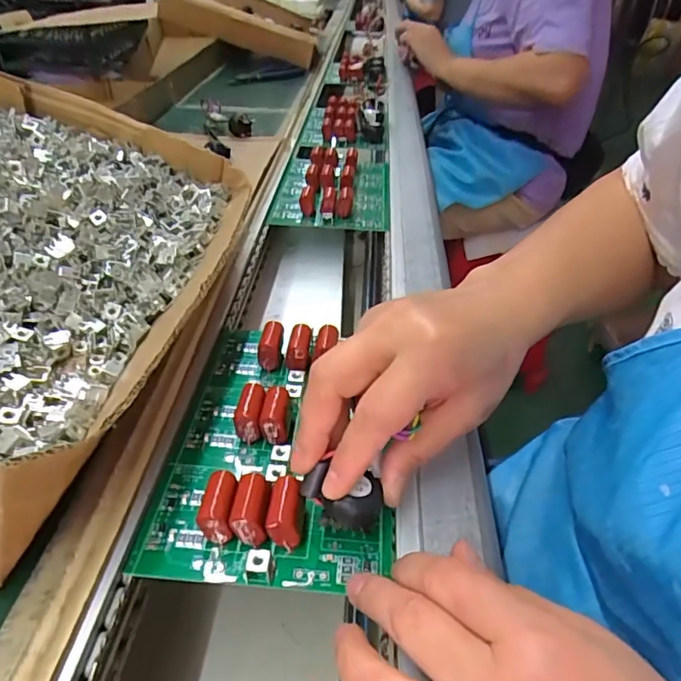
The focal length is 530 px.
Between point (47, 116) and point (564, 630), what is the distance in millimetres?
506

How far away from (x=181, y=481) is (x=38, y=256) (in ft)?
0.592

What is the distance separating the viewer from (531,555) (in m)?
0.361

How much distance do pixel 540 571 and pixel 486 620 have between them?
0.197 meters

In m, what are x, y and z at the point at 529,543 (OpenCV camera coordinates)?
(0.131, 0.141, 0.369)

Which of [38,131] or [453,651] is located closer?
[453,651]

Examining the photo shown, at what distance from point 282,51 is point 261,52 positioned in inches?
1.74

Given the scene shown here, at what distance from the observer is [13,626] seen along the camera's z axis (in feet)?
0.682

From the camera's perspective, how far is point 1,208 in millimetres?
343

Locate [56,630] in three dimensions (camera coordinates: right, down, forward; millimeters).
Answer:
(-113, 115, 210)

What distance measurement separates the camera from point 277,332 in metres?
0.355

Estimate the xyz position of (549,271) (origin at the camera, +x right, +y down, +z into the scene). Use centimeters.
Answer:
(12.8, -4.2, 32.2)

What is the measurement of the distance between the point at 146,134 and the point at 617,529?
0.449 m

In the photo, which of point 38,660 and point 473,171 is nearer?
point 38,660

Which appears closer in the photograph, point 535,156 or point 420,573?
point 420,573

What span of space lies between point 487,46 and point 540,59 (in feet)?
0.452

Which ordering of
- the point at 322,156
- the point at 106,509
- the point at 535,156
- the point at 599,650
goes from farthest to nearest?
the point at 535,156
the point at 322,156
the point at 106,509
the point at 599,650

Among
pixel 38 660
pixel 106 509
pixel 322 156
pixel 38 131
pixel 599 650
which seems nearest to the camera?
pixel 599 650

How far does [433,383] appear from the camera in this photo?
8.99 inches

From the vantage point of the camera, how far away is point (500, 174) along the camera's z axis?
1037mm

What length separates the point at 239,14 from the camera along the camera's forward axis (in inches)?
39.85

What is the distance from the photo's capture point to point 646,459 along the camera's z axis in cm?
23.6

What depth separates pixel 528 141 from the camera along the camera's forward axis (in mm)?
1036
